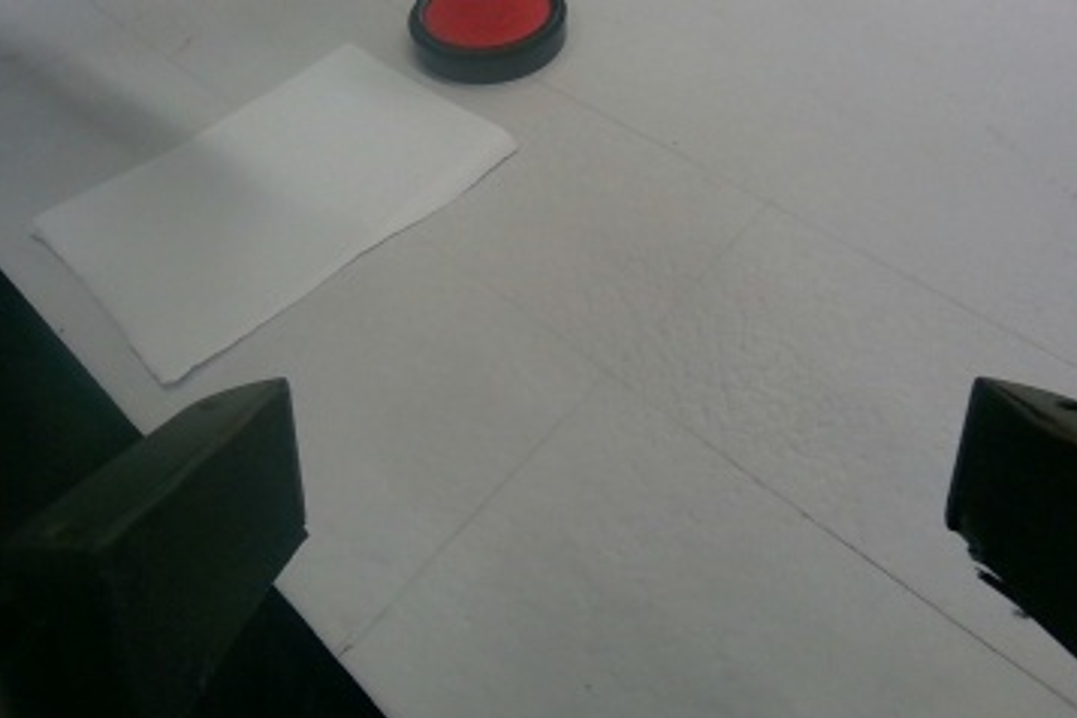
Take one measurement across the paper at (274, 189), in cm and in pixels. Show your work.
Real size ≈ 14.8 cm
Endpoints: (103, 301), (427, 91)
Size in the image = √((427 - 103)² + (301 - 91)²) = 386 px
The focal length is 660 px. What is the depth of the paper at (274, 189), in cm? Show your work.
Distance from the camera = focal length × real size / size in the image = 660 × 14.8 / 386 = 25.3 cm
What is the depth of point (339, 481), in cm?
19.0
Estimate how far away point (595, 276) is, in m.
0.22
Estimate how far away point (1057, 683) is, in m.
0.15
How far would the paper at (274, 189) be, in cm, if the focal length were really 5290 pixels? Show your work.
Distance from the camera = focal length × real size / size in the image = 5290 × 14.8 / 386 = 202.8 cm
